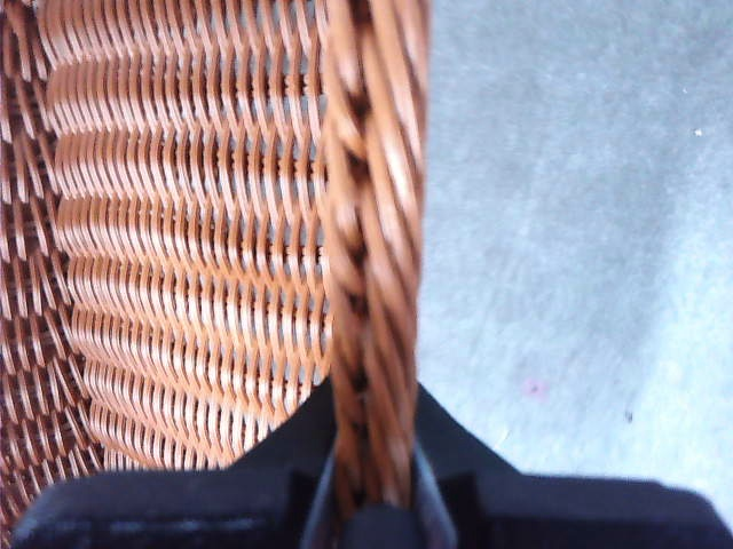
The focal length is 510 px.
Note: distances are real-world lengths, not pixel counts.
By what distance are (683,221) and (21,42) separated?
0.839ft

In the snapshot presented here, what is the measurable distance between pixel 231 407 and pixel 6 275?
0.359ft

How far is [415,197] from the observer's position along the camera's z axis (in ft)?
0.249

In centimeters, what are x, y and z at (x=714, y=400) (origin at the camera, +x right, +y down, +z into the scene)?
(12.9, 4.9, 19.8)

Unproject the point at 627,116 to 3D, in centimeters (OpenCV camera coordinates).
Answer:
(9.2, -5.8, 19.1)

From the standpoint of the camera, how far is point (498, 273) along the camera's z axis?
21.6 cm

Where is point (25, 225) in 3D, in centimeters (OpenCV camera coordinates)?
(-14.0, -1.9, 20.8)

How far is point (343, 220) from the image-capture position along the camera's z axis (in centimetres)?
7.8

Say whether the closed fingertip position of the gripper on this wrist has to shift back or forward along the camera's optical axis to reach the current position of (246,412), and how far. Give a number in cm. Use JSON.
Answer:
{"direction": "forward", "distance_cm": 4.9}

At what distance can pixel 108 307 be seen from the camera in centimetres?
20.6

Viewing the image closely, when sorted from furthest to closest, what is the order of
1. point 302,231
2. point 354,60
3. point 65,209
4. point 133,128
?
point 65,209 > point 133,128 > point 302,231 > point 354,60

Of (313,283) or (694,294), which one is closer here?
(313,283)

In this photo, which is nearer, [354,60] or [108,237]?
[354,60]

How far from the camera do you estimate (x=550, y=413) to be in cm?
22.1

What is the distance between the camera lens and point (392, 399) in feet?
0.266

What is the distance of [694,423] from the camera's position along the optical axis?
0.664 feet

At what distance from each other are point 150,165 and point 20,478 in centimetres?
14.8

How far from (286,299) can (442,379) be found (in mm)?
97

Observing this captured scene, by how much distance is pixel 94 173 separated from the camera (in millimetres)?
198

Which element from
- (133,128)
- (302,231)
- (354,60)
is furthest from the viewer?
(133,128)

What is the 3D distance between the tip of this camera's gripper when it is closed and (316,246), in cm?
4.9

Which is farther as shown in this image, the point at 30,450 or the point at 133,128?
the point at 30,450

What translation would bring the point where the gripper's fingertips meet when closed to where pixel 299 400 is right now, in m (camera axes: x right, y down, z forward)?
(-0.025, 0.017, 0.038)

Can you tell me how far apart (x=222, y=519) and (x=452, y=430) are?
0.166 ft

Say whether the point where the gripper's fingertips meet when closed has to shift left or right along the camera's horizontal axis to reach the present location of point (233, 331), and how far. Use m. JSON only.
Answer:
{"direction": "left", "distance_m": 0.050}

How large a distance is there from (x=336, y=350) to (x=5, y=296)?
0.190 metres

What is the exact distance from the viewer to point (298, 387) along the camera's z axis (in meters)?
0.172
